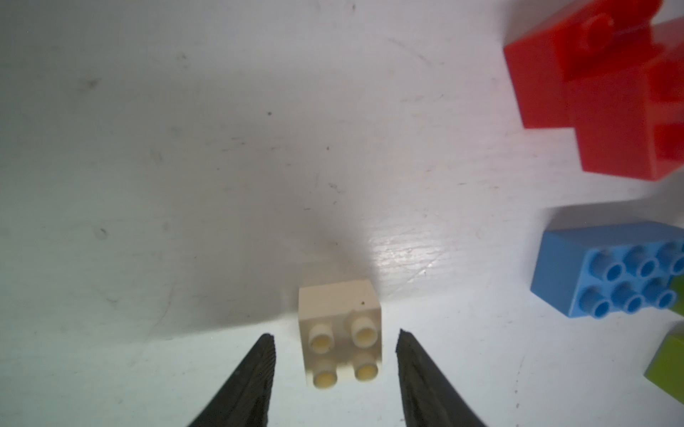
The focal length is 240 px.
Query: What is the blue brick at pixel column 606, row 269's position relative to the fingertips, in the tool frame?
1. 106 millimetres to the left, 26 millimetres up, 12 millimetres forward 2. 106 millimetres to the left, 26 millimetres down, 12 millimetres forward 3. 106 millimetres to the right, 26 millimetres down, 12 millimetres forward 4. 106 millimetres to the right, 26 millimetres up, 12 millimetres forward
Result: 4.
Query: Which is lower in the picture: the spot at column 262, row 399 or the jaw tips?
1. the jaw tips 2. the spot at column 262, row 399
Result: 2.
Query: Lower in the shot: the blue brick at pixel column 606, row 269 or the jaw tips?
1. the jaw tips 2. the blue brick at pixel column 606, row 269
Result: 1.
